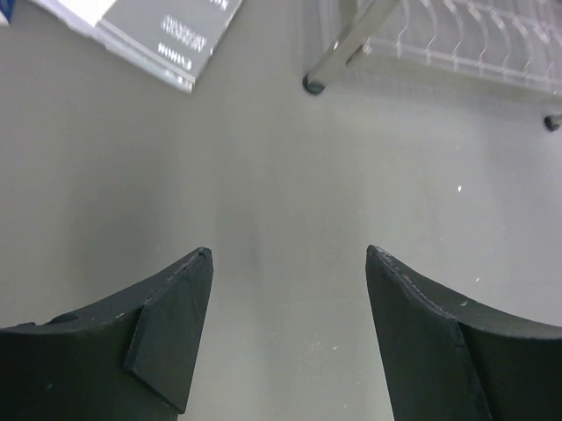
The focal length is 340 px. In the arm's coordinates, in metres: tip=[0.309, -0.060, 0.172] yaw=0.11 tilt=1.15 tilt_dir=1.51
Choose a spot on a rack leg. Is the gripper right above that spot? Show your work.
Rack leg: pixel (373, 13)
Going straight down, the gripper lands at: (223, 276)
Gap right in the picture ≈ 0.082 m
Gap up in the picture ≈ 0.189 m
Picture right, in the arm's axes = (cos(yaw), sin(yaw)) = (cos(0.11), sin(0.11)) = (0.994, 0.110)
Picture up, in the arm's axes = (-sin(yaw), cos(yaw)) = (-0.110, 0.994)
Move = gap right * picture right + gap up * picture up = 0.082 * (0.994, 0.110) + 0.189 * (-0.110, 0.994) = (0.061, 0.197) m
Target = tip + move = (0.309, -0.060) + (0.061, 0.197) = (0.370, 0.137) m
Distance to move = sqrt(0.061^2 + 0.197^2) = 0.206 m
Lined up (within 0.02 m)? 0.206 >= 0.02, so no
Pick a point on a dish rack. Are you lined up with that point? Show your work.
Dish rack: pixel (498, 47)
Going straight down, the gripper lands at: (223, 276)
Gap right in the picture ≈ 0.305 m
Gap up in the picture ≈ 0.271 m
Picture right, in the arm's axes = (cos(yaw), sin(yaw)) = (cos(0.11), sin(0.11)) = (0.994, 0.110)
Picture up, in the arm's axes = (-sin(yaw), cos(yaw)) = (-0.110, 0.994)
Move = gap right * picture right + gap up * picture up = 0.305 * (0.994, 0.110) + 0.271 * (-0.110, 0.994) = (0.273, 0.303) m
Target = tip + move = (0.309, -0.060) + (0.273, 0.303) = (0.582, 0.243) m
Distance to move = sqrt(0.273^2 + 0.303^2) = 0.408 m
Lined up (within 0.02 m)? 0.408 >= 0.02, so no
